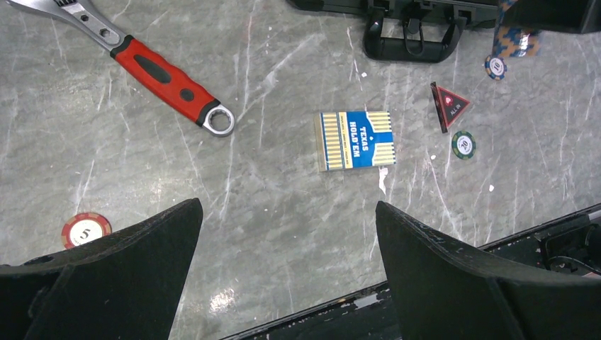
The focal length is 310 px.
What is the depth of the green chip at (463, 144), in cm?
44.3
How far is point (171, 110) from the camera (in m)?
0.315
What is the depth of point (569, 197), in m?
0.476
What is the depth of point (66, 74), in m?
0.290
